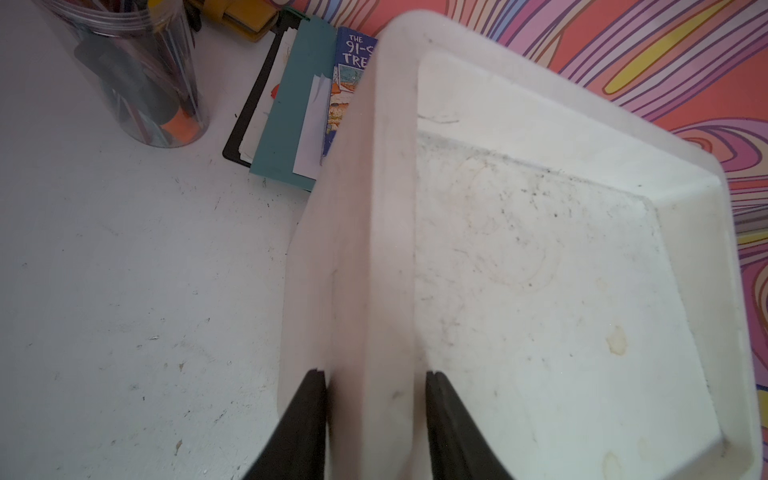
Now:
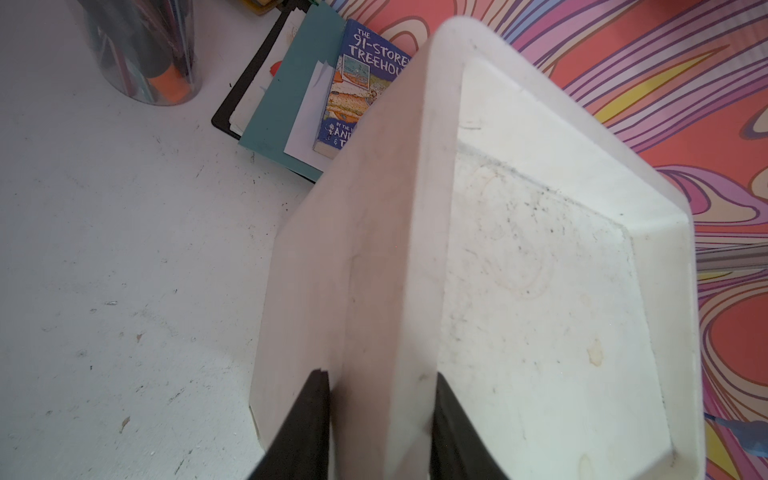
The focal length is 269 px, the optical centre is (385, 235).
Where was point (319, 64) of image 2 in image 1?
[316, 78]
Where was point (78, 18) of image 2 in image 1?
[92, 82]
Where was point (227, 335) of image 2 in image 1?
[259, 356]
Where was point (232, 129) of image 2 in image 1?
[242, 158]
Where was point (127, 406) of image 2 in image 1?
[178, 430]
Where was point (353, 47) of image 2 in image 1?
[347, 55]
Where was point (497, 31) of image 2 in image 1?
[494, 11]
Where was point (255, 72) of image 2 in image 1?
[258, 99]
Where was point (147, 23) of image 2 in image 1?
[152, 76]
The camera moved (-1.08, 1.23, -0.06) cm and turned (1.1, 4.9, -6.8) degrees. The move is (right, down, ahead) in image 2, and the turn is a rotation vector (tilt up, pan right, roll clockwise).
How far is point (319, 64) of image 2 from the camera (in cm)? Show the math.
Same point in image 1: (316, 78)
Lens distortion: small, but non-square pixels can throw off triangulation
Estimated depth ≈ 35.9 cm
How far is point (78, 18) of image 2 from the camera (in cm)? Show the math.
Same point in image 1: (92, 82)
Lens distortion: small, but non-square pixels can throw off triangulation
Estimated depth ≈ 21.2 cm
